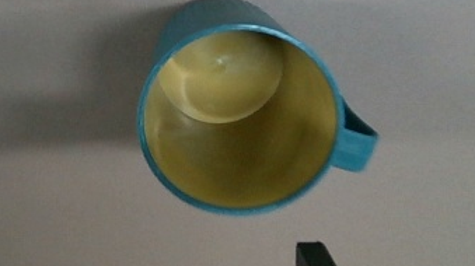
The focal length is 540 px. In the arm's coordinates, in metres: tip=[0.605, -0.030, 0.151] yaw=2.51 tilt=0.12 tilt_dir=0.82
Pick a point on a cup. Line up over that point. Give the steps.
Cup: at (241, 122)
Spot straight below the gripper: (149, 157)
Gap right in the image ~ 0.048 m
Gap up in the image ~ -0.015 m (as if seen from straight overhead; perspective puts the point's pixel above the landing spot)
Image right, in the arm's axes = (cos(yaw), sin(yaw)) = (cos(2.51), sin(2.51)) = (-0.807, 0.590)
Image up, in the arm's axes = (-sin(yaw), cos(yaw)) = (-0.590, -0.807)
Move = gap right * image right + gap up * image up = 0.048 * (-0.807, 0.590) + (-0.015) * (-0.590, -0.807) = (-0.030, 0.040) m
Goal = tip + move = (0.605, -0.030) + (-0.030, 0.040) = (0.575, 0.010) m
Distance to move = sqrt((-0.030)**2 + 0.040**2) = 0.050 m
Lined up already (within 0.02 m)? 0.050 >= 0.02, so no
